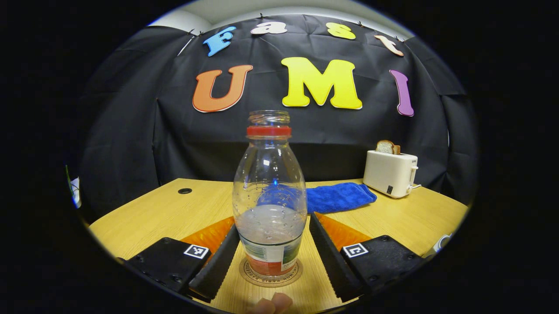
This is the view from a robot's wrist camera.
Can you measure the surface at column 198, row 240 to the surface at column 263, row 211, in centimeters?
approximately 7.0 centimetres

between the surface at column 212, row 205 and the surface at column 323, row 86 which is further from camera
the surface at column 323, row 86

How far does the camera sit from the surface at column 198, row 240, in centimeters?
approximately 8.3 centimetres

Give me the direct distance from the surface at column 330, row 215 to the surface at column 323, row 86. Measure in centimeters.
approximately 50.6 centimetres

